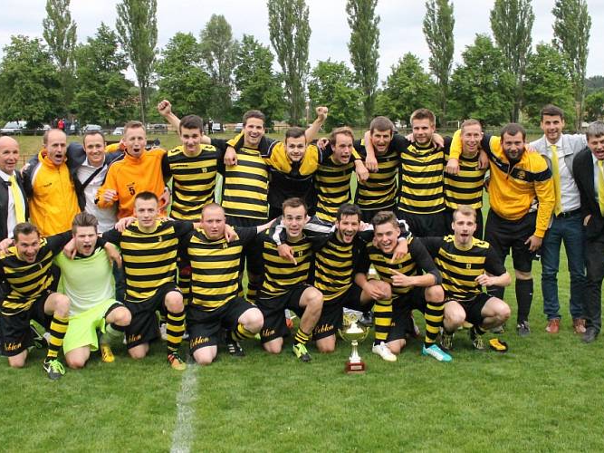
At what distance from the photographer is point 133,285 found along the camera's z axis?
5.11m

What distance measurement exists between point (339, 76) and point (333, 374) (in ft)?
142

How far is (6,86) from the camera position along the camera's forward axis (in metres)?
49.1

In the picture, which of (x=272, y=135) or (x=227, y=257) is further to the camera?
(x=272, y=135)

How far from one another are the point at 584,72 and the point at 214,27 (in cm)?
3396

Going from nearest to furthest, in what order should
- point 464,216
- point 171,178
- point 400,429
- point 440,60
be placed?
1. point 400,429
2. point 464,216
3. point 171,178
4. point 440,60

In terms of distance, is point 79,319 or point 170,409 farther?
point 79,319

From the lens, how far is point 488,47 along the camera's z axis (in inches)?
1770

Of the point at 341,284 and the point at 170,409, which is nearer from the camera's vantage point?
the point at 170,409

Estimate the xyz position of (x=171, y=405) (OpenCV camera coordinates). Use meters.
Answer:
(-0.87, 1.19, 4.05)

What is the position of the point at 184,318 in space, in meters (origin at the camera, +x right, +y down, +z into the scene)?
(-0.97, 0.76, 5.02)

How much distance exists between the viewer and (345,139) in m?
5.26

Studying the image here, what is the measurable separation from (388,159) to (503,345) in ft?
6.33

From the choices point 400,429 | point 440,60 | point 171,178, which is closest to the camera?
point 400,429

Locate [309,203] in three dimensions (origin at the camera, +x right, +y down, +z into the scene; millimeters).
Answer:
(70, -222, 5828)

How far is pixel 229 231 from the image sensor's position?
5.08m

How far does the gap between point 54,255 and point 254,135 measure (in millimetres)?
2002

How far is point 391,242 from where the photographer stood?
4.86 m

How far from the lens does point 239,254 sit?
5.17 metres

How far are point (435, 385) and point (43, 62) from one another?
52029 mm

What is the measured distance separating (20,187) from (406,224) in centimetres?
326

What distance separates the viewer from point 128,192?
5.53 m

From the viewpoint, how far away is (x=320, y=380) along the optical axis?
447 cm
